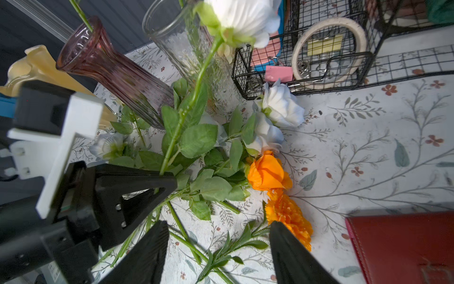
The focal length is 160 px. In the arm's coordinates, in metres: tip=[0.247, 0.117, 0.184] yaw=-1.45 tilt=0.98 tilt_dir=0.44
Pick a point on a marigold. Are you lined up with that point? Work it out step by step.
Marigold: at (282, 210)
Spot straight below the gripper: (270, 224)
Error right in the image ≈ 0.024 m
Error up in the image ≈ 0.015 m
Image right, in the arm's axes = (cos(yaw), sin(yaw)) = (cos(-1.45), sin(-1.45)) = (0.121, -0.993)
Image up, in the arm's axes = (-sin(yaw), cos(yaw)) = (0.993, 0.121)
Move = error right × image right + error up × image up = 0.024 × (0.121, -0.993) + 0.015 × (0.993, 0.121) = (0.018, -0.022) m
Goal = tip + move = (0.247, 0.117) + (0.018, -0.022) = (0.265, 0.095) m
Distance to move = √(0.018² + (-0.022)²) = 0.028 m
Lined up (within 0.02 m)? 0.028 ≥ 0.02, so no
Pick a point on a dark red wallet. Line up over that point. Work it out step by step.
Dark red wallet: at (404, 246)
Spot straight below the gripper: (270, 224)
Error right in the image ≈ 0.134 m
Error up in the image ≈ -0.016 m
Image right, in the arm's axes = (cos(yaw), sin(yaw)) = (cos(-1.45), sin(-1.45)) = (0.121, -0.993)
Image up, in the arm's axes = (-sin(yaw), cos(yaw)) = (0.993, 0.121)
Move = error right × image right + error up × image up = 0.134 × (0.121, -0.993) + (-0.016) × (0.993, 0.121) = (0.000, -0.135) m
Goal = tip + move = (0.247, 0.117) + (0.000, -0.135) = (0.247, -0.018) m
Distance to move = √(0.000² + (-0.135)²) = 0.135 m
Lined up before the move (within 0.02 m)? 0.135 ≥ 0.02, so no
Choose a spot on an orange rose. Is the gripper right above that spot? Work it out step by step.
Orange rose: at (267, 175)
Spot straight below the gripper: (270, 224)
Error right in the image ≈ 0.011 m
Error up in the image ≈ 0.056 m
Image right, in the arm's axes = (cos(yaw), sin(yaw)) = (cos(-1.45), sin(-1.45)) = (0.121, -0.993)
Image up, in the arm's axes = (-sin(yaw), cos(yaw)) = (0.993, 0.121)
Move = error right × image right + error up × image up = 0.011 × (0.121, -0.993) + 0.056 × (0.993, 0.121) = (0.057, -0.004) m
Goal = tip + move = (0.247, 0.117) + (0.057, -0.004) = (0.304, 0.113) m
Distance to move = √(0.057² + (-0.004)²) = 0.057 m
Lined up (within 0.02 m)? 0.057 ≥ 0.02, so no
